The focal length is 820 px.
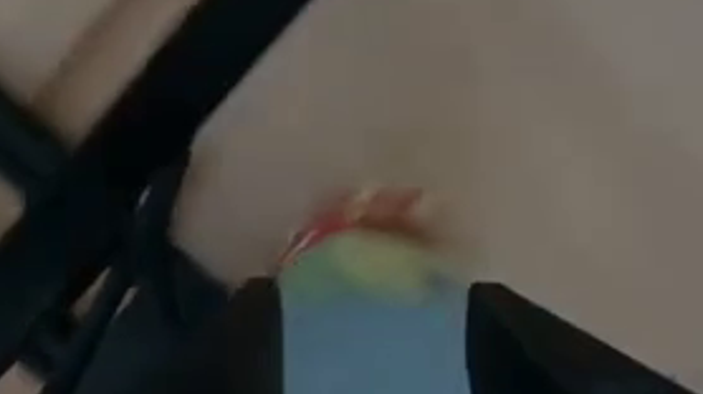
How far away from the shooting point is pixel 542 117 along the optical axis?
0.239 metres

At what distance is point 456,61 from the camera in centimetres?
23.6

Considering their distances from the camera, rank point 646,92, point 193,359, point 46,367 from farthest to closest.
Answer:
point 46,367 > point 646,92 > point 193,359

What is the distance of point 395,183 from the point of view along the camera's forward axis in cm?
24.7

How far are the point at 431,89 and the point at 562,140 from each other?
4.1 cm

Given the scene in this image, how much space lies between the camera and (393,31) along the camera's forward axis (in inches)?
9.22

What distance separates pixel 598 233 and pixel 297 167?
9.2cm

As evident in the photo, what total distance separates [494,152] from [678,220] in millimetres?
58

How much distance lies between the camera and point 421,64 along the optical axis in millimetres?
237

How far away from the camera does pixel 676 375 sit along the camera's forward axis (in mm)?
260

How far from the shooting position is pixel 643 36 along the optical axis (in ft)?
0.759

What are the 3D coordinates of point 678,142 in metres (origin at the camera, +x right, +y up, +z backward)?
(0.094, 0.016, -0.239)

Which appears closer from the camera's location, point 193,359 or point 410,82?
point 193,359

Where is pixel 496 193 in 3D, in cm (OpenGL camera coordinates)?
(4.3, 0.1, -24.6)

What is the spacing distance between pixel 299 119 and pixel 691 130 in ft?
0.370

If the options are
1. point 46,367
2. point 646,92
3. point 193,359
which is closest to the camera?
point 193,359

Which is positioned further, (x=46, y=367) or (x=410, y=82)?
(x=46, y=367)

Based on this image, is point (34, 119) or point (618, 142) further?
point (34, 119)

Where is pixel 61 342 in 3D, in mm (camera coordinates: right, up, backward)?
(-102, -51, -285)

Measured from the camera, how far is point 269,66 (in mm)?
239

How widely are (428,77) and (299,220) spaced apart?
0.058 meters

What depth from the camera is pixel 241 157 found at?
24.7cm
